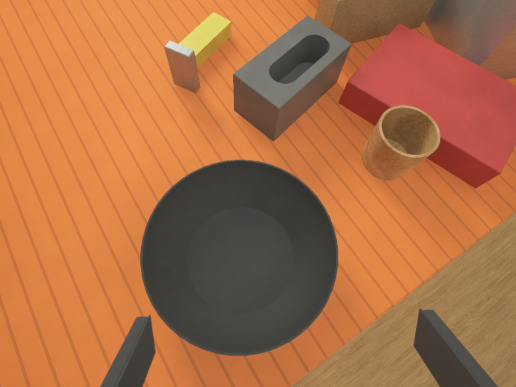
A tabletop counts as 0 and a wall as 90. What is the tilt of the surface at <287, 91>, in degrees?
0 deg
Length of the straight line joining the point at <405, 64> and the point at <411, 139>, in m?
0.084 meters
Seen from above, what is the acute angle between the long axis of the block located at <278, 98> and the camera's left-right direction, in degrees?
48 deg
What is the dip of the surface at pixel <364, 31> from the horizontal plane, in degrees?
90 deg
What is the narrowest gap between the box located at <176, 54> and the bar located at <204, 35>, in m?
0.010 meters
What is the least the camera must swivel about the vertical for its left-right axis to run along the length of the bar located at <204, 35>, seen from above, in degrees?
56 deg
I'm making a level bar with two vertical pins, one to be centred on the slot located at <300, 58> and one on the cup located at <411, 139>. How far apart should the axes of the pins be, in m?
0.119 meters
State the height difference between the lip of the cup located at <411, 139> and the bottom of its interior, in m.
0.046 meters
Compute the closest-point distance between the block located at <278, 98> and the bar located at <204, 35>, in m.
0.067 meters
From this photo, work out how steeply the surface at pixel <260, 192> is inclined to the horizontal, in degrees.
47 deg
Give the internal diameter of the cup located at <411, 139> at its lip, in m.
0.048 meters
